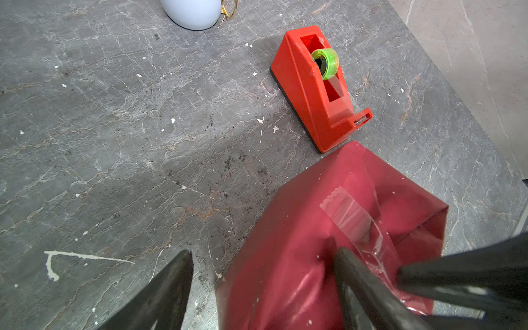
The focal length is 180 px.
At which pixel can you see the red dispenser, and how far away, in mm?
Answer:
[314, 94], 240 millimetres
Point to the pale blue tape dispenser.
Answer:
I don't see any pale blue tape dispenser in this image.
